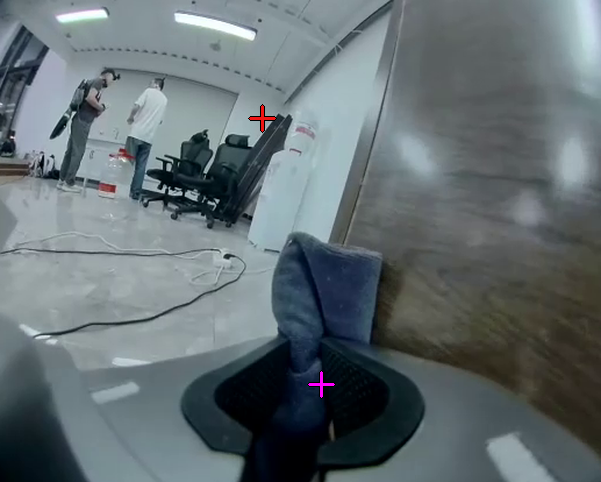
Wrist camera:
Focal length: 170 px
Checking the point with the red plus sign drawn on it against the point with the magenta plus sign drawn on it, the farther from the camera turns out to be the point with the red plus sign drawn on it.
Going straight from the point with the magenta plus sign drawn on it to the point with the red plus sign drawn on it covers 3.80 m.
